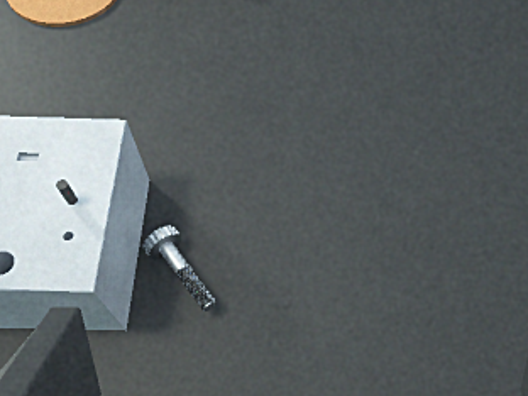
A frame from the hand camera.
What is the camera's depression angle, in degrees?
~60 deg
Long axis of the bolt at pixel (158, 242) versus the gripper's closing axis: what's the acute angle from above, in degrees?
~52 deg
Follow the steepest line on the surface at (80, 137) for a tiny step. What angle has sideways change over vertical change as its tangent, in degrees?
~90 deg
